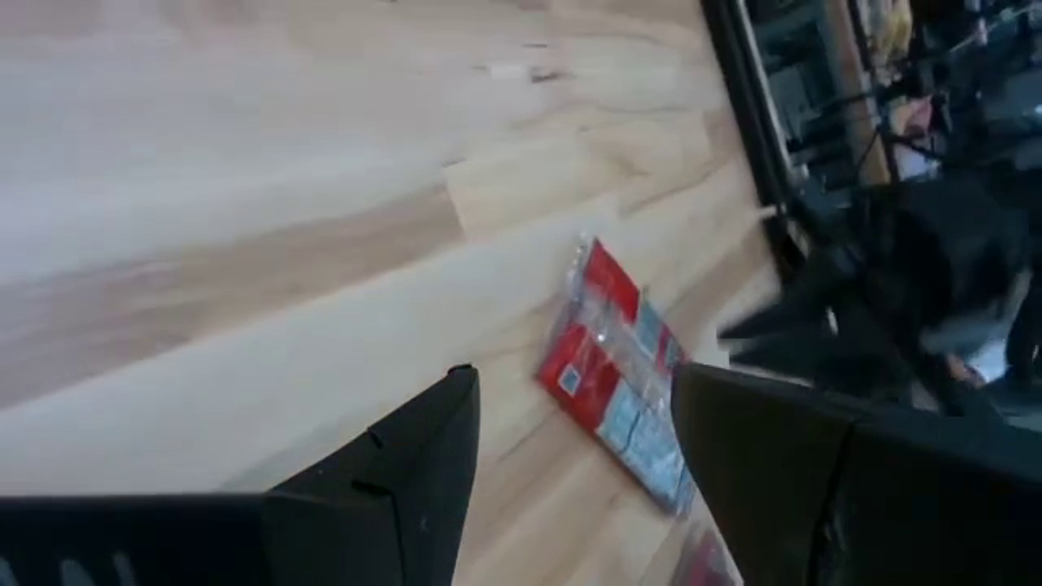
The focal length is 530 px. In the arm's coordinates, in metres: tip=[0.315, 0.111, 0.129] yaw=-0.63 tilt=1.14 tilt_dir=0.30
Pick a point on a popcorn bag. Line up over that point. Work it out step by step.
Popcorn bag: at (580, 376)
Going straight down, the gripper lands at: (244, 462)
Error right in the image ≈ 0.184 m
Error up in the image ≈ 0.074 m
Image right, in the arm's axes = (cos(yaw), sin(yaw)) = (cos(-0.63), sin(-0.63)) = (0.808, -0.589)
Image up, in the arm's axes = (-sin(yaw), cos(yaw)) = (0.589, 0.808)
Move = error right × image right + error up × image up = 0.184 × (0.808, -0.589) + 0.074 × (0.589, 0.808) = (0.192, -0.049) m
Goal = tip + move = (0.315, 0.111) + (0.192, -0.049) = (0.507, 0.062) m
Distance to move = √(0.192² + (-0.049)²) = 0.198 m
Lined up before moving (within 0.02 m)? 0.198 ≥ 0.02, so no
